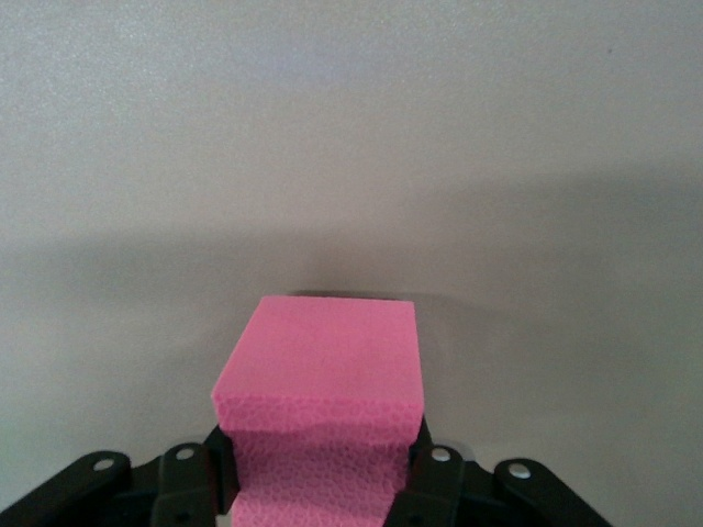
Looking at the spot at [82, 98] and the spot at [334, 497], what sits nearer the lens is the spot at [334, 497].
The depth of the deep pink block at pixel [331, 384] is 12.4 cm.
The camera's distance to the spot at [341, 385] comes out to 12.3 cm.
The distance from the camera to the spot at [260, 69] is 15.1 cm.
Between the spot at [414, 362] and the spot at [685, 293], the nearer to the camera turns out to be the spot at [414, 362].
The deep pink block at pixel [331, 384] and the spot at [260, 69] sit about 11.2 cm from each other.
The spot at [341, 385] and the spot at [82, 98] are 14.0 cm apart.
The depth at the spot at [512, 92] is 15.3 cm.
